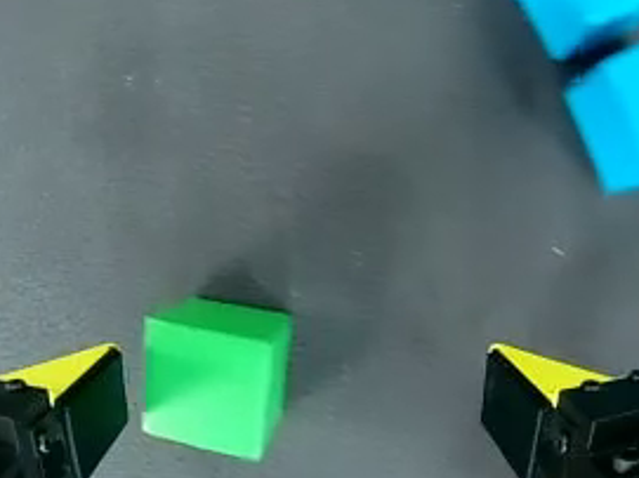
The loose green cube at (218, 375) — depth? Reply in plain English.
The z-distance from the camera to the loose green cube at (218, 375) is 10.6 cm.
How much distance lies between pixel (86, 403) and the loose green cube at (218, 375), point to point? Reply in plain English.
Pixel (86, 403) and the loose green cube at (218, 375) sit about 3.0 cm from each other.
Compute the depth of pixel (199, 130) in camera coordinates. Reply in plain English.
From where the picture was taken, pixel (199, 130) is about 13.5 cm away.
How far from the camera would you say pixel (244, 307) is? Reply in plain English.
Pixel (244, 307) appears at a camera distance of 13.3 cm.
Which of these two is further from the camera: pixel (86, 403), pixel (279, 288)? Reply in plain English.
Between pixel (86, 403) and pixel (279, 288), the greater distance from the camera belongs to pixel (279, 288).
